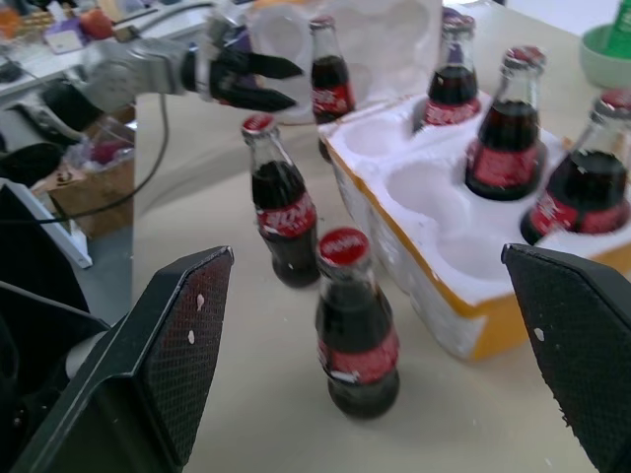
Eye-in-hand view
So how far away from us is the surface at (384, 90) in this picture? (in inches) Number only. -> 21.8
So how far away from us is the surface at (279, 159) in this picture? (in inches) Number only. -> 12.3
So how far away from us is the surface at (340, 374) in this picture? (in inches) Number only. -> 9.9
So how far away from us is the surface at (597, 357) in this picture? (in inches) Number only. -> 2.6
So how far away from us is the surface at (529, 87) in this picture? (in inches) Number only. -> 11.1
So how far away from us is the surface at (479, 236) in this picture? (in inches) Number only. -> 12.6
